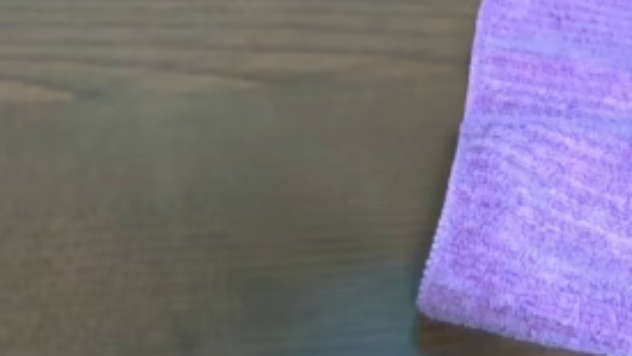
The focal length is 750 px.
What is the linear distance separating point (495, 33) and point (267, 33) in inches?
4.08

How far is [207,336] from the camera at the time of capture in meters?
0.242

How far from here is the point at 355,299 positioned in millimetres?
250

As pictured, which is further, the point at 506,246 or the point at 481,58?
the point at 481,58

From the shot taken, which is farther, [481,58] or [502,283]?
[481,58]

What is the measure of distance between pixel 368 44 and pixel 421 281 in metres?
0.125

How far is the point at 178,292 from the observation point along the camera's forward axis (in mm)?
252

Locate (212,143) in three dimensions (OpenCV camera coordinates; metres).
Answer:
(-0.039, -0.013, 0.295)

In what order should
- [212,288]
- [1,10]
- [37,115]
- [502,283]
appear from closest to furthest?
1. [502,283]
2. [212,288]
3. [37,115]
4. [1,10]

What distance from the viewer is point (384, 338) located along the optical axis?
0.241m

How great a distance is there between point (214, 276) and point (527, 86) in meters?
0.156

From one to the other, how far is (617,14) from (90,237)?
26.0 cm

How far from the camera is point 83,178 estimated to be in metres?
0.283

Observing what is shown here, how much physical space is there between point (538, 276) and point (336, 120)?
0.110m

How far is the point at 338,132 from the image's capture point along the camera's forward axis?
301 mm

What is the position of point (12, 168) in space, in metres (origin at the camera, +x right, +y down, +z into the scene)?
(-0.110, -0.003, 0.286)

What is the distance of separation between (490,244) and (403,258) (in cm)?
3.6

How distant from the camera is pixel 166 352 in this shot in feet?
0.782

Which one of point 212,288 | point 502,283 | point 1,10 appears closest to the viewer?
point 502,283

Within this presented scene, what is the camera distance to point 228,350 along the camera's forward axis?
0.783ft

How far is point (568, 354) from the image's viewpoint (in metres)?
0.237

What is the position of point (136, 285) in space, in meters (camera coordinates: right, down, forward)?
(-0.058, 0.036, 0.254)
